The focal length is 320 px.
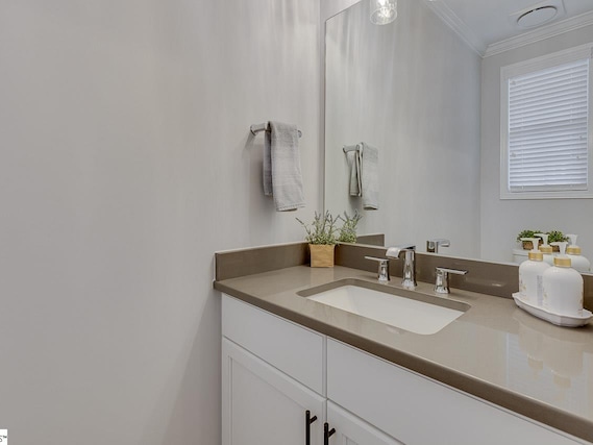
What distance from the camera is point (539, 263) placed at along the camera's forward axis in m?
0.84

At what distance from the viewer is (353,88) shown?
1498 millimetres

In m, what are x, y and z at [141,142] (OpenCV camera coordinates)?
(-0.49, -0.25, 1.00)

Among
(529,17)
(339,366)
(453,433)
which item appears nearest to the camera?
(453,433)

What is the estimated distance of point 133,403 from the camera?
3.31 ft

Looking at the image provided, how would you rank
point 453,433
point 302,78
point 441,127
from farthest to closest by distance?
point 302,78
point 441,127
point 453,433

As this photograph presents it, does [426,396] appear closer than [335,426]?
Yes

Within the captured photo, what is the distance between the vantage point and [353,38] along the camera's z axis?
1485mm

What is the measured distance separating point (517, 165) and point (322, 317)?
2.50 ft

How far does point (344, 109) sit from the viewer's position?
4.99 feet

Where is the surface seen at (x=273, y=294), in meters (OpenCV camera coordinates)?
(-0.07, 0.23, 1.02)

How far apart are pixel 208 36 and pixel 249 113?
290mm

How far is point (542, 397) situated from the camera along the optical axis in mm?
488

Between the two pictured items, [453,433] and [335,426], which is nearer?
[453,433]

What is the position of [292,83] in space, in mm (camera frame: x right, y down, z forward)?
(-19, -610, 1422)

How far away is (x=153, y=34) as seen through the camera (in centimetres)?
102

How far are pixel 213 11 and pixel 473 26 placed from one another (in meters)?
0.90

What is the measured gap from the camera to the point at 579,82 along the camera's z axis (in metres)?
0.89

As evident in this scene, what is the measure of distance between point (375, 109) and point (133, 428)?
1495 mm

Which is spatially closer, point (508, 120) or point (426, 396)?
point (426, 396)

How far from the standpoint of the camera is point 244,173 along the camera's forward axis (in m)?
1.26

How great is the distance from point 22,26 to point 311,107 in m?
1.04

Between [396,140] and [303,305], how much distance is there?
0.84 m
